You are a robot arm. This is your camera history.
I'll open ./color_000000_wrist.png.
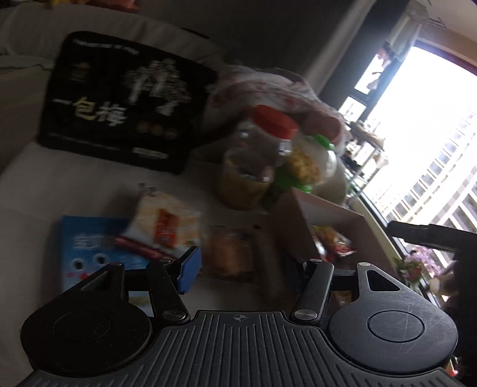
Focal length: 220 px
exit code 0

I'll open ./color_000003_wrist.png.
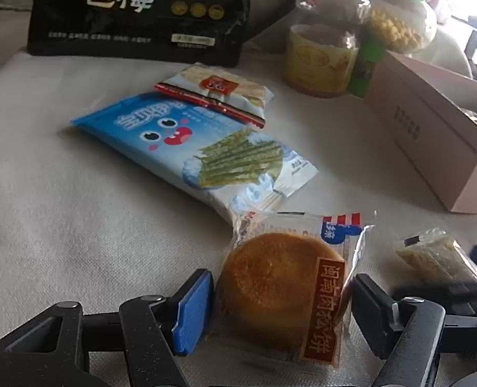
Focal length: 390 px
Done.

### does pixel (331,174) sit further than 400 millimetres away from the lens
no

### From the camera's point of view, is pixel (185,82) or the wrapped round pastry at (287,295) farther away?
Probably pixel (185,82).

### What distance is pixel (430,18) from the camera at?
Pixel (430,18) sits about 387 millimetres away.

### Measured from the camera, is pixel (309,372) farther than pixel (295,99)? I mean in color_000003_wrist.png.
no

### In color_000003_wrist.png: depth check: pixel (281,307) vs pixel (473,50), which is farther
Pixel (473,50) is more distant.

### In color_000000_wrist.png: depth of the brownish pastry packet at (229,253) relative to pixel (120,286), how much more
The gap is 154 millimetres.

